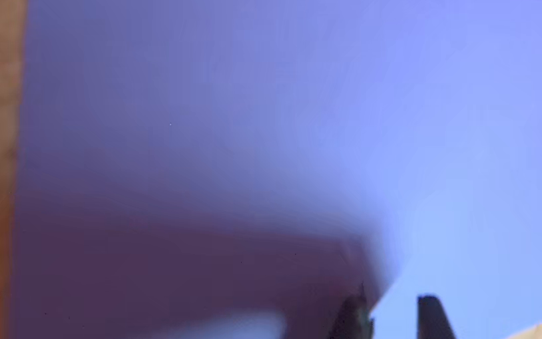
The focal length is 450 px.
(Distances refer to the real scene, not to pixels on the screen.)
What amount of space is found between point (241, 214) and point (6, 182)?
0.035m

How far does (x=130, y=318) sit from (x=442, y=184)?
6.9 centimetres

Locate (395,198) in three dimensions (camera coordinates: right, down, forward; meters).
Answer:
(0.029, 0.006, 0.104)

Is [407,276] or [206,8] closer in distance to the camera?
[206,8]

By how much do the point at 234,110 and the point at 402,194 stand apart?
4.4 centimetres

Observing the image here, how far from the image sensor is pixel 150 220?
0.085 m

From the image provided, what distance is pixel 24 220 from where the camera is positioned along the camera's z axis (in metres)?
0.079

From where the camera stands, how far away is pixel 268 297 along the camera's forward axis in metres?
0.097

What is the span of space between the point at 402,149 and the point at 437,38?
2.6 cm

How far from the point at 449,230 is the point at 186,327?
63mm

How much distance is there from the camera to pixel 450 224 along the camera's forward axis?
11.2 cm

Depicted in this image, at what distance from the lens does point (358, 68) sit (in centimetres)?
9.3

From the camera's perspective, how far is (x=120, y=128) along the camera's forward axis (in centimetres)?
8.0

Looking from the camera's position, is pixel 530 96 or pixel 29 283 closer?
pixel 29 283

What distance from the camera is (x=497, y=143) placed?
114mm

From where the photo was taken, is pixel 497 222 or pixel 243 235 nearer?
pixel 243 235

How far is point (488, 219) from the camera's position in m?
0.118

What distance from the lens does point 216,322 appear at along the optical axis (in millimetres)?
94

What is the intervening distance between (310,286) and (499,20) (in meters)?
0.077

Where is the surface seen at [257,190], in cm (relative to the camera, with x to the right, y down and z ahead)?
(-0.2, 0.3, 9.1)

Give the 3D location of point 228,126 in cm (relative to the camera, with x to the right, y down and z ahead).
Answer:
(-0.7, -0.8, 8.6)
